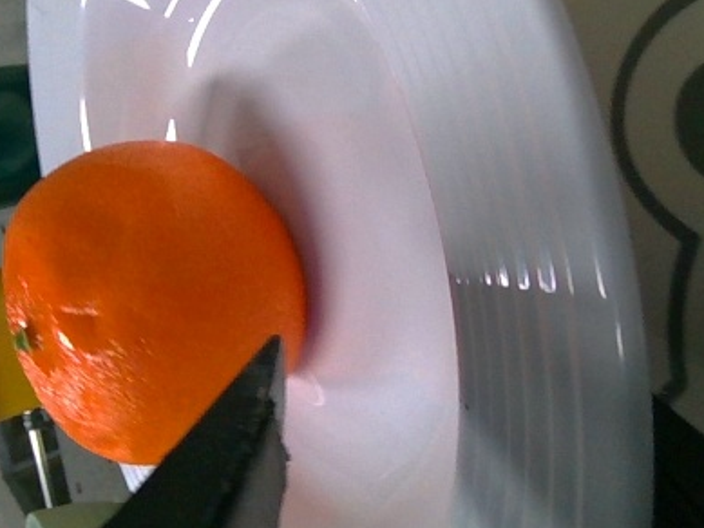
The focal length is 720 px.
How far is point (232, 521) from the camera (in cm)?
7.5
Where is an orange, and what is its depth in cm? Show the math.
Position in the image: (152, 270)
Edges: (26, 373), (267, 200)
Size in pixels = √((267 - 26)² + (373 - 200)²) = 297 px
Real size ≈ 6.5 cm
Depth = focal length × real size / size in pixels = 720 × 6.5 / 297 = 15.8 cm
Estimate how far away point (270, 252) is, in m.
0.161
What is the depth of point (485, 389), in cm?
8.8
